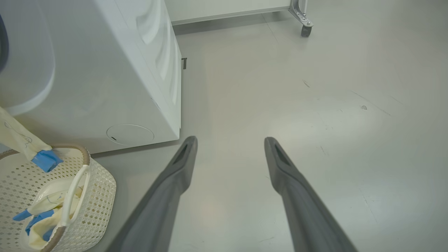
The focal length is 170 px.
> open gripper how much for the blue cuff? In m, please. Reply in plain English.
I'd put it at 0.041 m.
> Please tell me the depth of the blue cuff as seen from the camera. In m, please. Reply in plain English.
Looks like 0.325 m.
